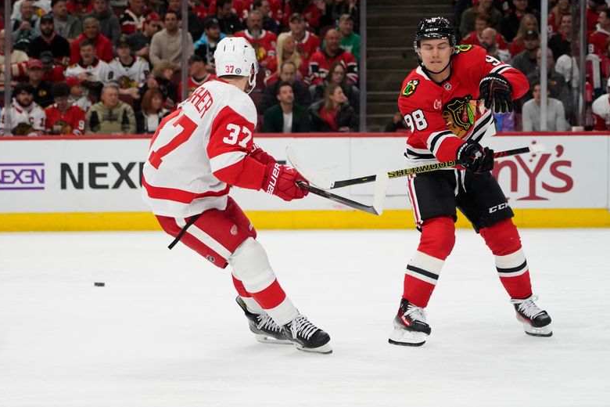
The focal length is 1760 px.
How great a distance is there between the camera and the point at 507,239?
6.58 meters

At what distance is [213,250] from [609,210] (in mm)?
7760

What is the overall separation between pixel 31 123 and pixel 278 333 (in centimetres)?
773

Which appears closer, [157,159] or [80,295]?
[157,159]

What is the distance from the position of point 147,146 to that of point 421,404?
8.97 metres

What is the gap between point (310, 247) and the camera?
1163 cm

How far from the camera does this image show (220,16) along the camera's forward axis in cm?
1465

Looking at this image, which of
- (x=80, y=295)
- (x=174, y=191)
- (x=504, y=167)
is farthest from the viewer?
(x=504, y=167)

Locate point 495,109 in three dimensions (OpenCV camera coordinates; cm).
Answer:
(67, -33, 622)

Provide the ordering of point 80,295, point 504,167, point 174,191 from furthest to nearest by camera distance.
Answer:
point 504,167
point 80,295
point 174,191

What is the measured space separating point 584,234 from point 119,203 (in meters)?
3.60

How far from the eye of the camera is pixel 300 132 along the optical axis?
13.6 m

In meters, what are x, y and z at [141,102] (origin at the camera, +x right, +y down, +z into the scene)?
(-1.29, -0.80, 13.97)

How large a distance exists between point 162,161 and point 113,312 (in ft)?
5.96

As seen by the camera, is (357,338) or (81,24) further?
(81,24)

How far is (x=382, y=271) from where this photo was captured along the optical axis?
9665mm

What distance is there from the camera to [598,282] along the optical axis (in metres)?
8.77

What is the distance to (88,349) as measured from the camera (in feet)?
20.7

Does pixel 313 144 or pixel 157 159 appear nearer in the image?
pixel 157 159

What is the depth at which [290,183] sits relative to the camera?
569cm

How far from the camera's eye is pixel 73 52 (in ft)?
47.6

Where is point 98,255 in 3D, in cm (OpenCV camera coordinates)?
(-130, 33, 1106)

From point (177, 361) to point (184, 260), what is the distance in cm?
468
